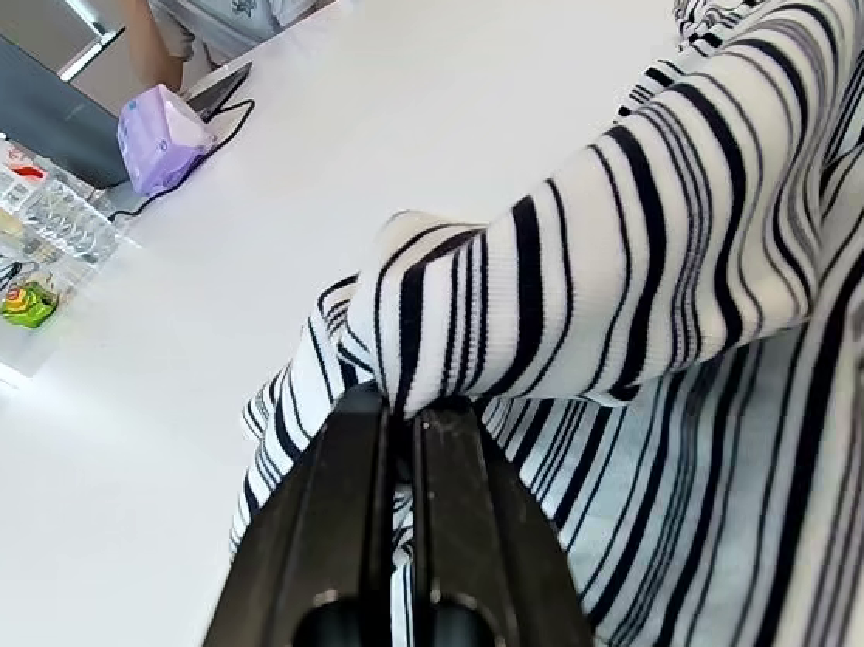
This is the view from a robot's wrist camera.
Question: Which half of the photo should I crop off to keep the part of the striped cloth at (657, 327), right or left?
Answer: left

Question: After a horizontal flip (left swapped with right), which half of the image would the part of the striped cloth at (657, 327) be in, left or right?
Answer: left

